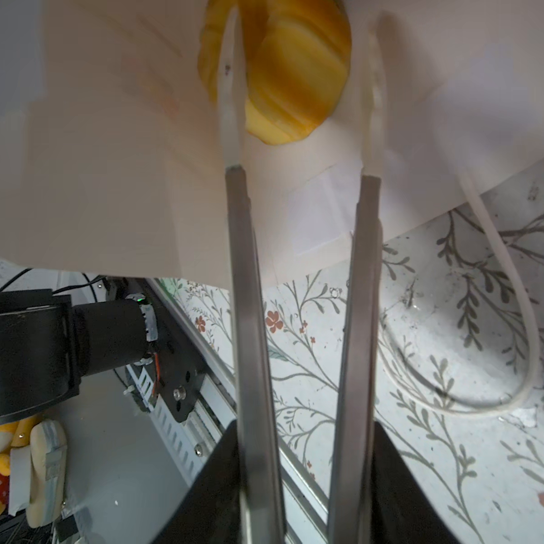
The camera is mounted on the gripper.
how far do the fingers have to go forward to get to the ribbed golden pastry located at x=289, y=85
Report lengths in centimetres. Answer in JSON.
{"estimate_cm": 10}
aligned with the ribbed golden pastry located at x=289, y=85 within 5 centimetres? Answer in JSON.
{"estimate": false}
